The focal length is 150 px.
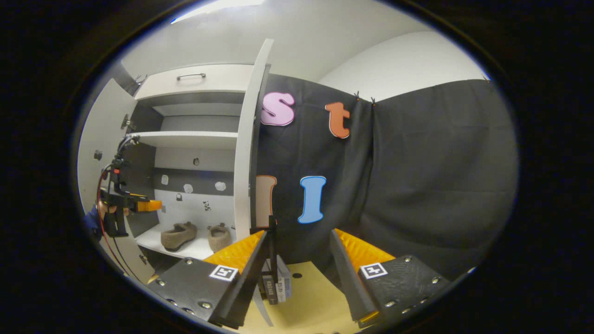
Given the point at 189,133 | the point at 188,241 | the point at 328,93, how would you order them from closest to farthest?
the point at 189,133 < the point at 188,241 < the point at 328,93

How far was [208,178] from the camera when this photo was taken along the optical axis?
1.889ft

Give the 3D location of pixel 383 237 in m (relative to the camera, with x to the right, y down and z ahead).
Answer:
(0.499, 0.446, 0.683)

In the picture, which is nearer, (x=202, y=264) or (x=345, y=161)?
(x=202, y=264)

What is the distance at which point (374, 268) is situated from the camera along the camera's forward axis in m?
0.061

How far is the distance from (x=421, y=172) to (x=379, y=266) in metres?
0.774

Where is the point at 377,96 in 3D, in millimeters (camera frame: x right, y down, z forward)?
(756, -791, 1091)

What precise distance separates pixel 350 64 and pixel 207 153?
7.089 ft

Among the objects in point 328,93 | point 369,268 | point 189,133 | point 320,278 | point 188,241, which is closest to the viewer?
point 369,268

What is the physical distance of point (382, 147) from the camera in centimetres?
80.9

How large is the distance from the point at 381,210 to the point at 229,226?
81.9 centimetres

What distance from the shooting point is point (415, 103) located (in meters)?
0.614

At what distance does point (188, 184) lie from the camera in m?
0.540

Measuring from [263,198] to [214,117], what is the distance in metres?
0.492

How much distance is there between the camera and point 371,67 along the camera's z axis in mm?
1142

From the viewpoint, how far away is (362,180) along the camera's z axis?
844mm

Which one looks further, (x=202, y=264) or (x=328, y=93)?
(x=328, y=93)

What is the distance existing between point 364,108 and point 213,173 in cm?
103.6

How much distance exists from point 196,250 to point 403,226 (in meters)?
0.959

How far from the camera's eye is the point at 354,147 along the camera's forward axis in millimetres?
823

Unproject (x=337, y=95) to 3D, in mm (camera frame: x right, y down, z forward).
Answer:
(263, -563, 852)

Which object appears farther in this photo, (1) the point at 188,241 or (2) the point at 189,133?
(1) the point at 188,241

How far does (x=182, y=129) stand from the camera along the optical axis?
1.657 feet
